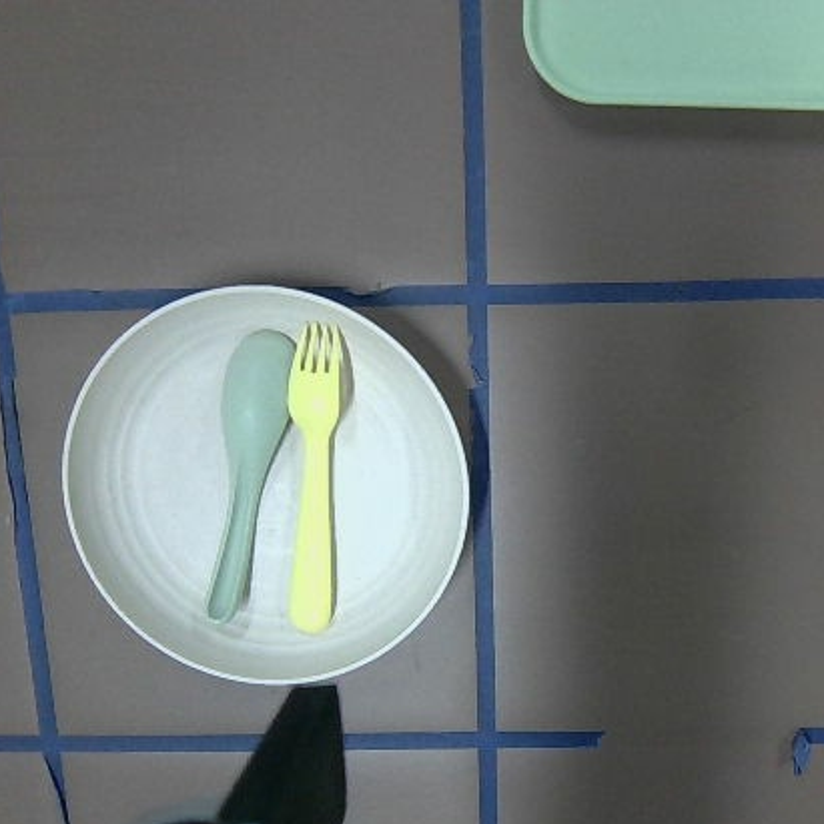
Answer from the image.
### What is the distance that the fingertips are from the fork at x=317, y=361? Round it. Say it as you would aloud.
thirty-four centimetres

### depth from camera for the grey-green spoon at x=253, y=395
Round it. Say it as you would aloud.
forty-six centimetres

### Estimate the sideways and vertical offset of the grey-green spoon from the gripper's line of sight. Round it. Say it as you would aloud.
seventeen centimetres to the left, then two centimetres up

